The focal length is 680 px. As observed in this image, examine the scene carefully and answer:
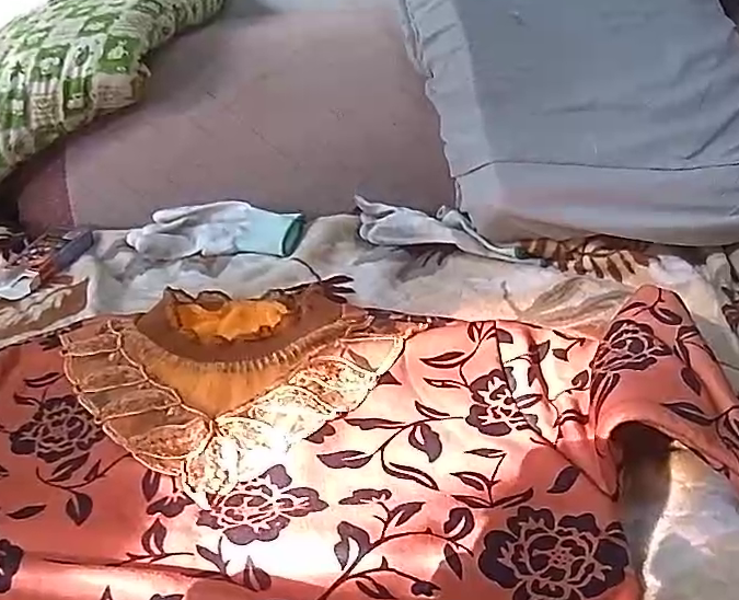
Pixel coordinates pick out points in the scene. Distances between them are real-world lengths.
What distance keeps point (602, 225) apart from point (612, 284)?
2.10 inches

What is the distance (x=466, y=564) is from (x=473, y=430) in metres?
0.114

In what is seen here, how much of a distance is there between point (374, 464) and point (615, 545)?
153mm

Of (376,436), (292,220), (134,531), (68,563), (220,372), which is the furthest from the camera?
(292,220)

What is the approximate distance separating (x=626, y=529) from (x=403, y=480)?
0.439ft

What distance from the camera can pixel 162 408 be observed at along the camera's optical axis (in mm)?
446

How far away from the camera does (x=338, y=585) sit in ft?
1.031

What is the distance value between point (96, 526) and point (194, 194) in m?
0.432

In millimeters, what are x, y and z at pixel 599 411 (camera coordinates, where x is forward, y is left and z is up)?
(352, -126, -57)

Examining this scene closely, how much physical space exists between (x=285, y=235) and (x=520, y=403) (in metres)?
0.308

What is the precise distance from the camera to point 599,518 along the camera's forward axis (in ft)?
1.099

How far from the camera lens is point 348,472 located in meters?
0.394

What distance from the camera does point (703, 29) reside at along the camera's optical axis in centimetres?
64.6

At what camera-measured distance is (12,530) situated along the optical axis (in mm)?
347

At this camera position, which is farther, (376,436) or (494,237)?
(494,237)

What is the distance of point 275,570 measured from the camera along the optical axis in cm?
32.0

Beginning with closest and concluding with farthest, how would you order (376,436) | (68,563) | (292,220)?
1. (68,563)
2. (376,436)
3. (292,220)

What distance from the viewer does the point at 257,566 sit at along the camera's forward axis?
12.68 inches

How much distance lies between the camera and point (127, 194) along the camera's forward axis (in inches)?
28.20

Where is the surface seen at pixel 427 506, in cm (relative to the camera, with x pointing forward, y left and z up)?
(35.6, -3.2, -11.3)

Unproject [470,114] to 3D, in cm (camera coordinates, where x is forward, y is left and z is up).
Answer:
(59.0, -8.7, 17.1)

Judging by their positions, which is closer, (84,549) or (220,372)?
(84,549)

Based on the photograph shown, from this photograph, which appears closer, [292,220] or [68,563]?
[68,563]
